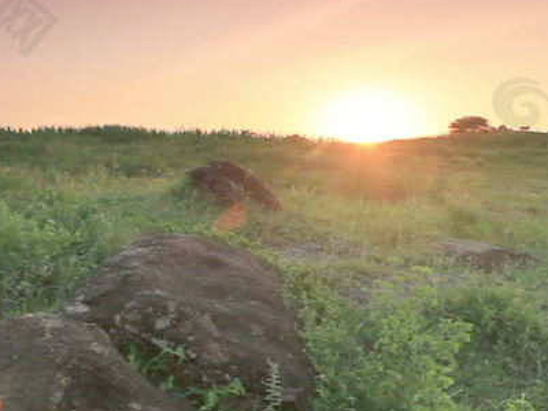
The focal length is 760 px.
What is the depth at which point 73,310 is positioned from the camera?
5190 millimetres

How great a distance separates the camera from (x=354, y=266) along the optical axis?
852 cm

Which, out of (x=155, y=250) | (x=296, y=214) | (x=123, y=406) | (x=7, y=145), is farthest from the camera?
(x=7, y=145)

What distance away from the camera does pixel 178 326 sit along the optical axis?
16.4ft

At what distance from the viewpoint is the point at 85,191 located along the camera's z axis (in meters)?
12.0

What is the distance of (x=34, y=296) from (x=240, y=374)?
2456 millimetres

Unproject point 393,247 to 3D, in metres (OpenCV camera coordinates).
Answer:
(1.49, 0.55, 9.86)

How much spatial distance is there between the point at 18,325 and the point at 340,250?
5.55 metres

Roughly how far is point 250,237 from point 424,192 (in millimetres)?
7101

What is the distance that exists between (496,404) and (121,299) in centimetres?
275

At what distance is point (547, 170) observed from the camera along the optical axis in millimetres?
29297

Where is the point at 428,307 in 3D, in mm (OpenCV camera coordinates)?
(1339, 909, 6832)

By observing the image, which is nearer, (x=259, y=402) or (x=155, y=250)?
(x=259, y=402)

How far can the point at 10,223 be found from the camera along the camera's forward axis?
7.10 meters

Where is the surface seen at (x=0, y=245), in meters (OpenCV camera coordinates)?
(-2.58, 0.38, 6.91)

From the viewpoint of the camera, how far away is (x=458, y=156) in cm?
3367

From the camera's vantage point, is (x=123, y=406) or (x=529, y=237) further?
(x=529, y=237)

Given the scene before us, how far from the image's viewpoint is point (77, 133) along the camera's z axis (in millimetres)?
32228

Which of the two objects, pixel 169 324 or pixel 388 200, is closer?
pixel 169 324

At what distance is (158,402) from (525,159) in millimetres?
32171

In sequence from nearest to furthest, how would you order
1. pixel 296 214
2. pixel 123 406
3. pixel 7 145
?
pixel 123 406
pixel 296 214
pixel 7 145

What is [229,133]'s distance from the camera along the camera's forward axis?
33635 millimetres

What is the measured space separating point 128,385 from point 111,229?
397 cm
